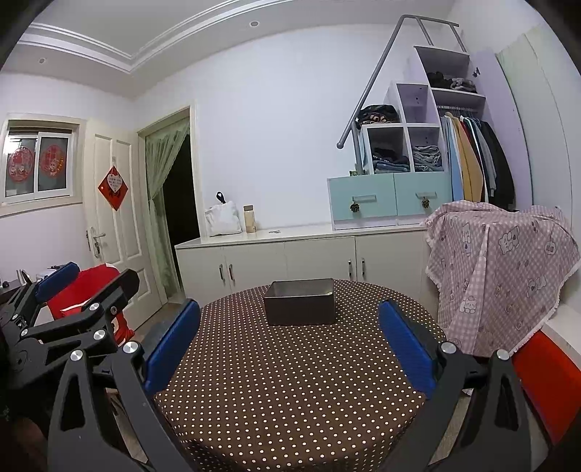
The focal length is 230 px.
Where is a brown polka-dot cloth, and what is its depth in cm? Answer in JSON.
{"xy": [283, 381], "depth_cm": 28.0}
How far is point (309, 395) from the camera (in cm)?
24.5
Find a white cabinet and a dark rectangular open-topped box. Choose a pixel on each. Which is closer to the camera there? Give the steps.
White cabinet: at (290, 261), depth ≈ 120.5 cm
Dark rectangular open-topped box: at (299, 307), depth ≈ 43.1 cm
Depths: 43.1 < 120.5
Closer to the camera: dark rectangular open-topped box
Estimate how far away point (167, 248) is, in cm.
237.7
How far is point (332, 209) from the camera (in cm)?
120.1
